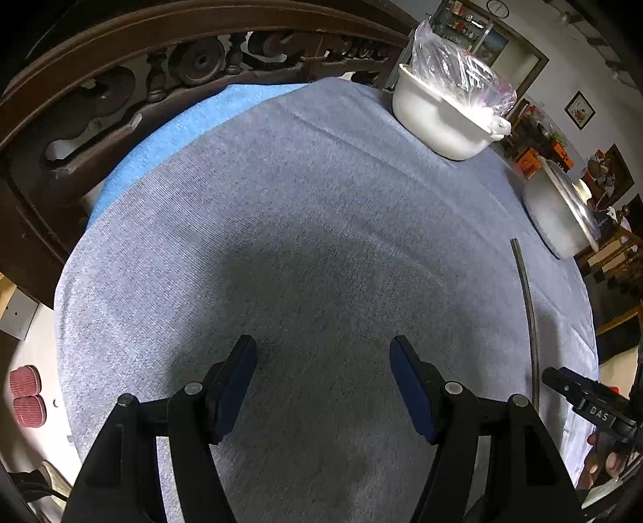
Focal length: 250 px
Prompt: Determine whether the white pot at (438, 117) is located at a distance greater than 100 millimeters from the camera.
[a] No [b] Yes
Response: [b]

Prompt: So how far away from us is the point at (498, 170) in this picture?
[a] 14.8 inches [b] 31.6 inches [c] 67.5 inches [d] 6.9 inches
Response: [a]

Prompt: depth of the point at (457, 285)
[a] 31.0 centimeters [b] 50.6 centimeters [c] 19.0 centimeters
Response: [c]

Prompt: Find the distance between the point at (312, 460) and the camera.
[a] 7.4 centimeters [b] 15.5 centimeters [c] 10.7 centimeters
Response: [c]

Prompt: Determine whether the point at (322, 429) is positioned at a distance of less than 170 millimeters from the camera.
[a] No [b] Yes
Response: [b]

